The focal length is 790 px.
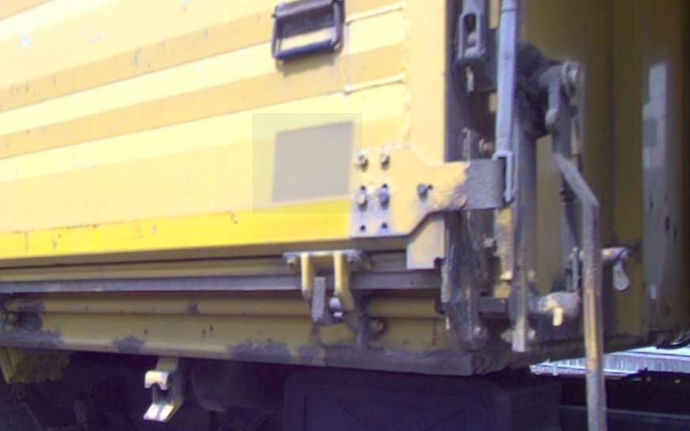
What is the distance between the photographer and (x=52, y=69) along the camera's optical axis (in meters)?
1.82

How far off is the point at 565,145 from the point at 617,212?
0.14m

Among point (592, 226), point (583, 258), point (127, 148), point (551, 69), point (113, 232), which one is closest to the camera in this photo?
point (583, 258)

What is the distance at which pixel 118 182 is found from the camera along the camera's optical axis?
1524 mm

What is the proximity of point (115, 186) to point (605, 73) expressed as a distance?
3.47ft

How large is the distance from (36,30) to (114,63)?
0.32 metres

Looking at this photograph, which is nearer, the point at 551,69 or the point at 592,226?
the point at 551,69

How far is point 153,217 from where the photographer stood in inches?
70.9

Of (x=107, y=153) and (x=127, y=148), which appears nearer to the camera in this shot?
(x=127, y=148)

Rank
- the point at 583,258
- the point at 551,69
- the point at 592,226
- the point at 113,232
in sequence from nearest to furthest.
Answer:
the point at 583,258
the point at 551,69
the point at 592,226
the point at 113,232

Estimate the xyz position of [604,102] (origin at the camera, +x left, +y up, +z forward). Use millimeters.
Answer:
(-368, 156, 1260)

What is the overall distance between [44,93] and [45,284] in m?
0.59

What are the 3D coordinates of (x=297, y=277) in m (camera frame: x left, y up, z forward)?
(0.08, -0.10, 1.31)

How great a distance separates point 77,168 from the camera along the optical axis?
182 cm

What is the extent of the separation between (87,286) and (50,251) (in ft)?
1.28

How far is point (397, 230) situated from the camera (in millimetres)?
1173

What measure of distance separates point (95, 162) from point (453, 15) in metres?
1.00

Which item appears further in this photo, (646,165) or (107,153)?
(107,153)

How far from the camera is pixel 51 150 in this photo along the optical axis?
1.86 metres

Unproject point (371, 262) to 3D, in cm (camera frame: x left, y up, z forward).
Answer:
(-4, -7, 129)

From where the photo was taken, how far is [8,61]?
5.00 feet

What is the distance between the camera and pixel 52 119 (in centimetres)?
183

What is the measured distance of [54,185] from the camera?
5.97 ft
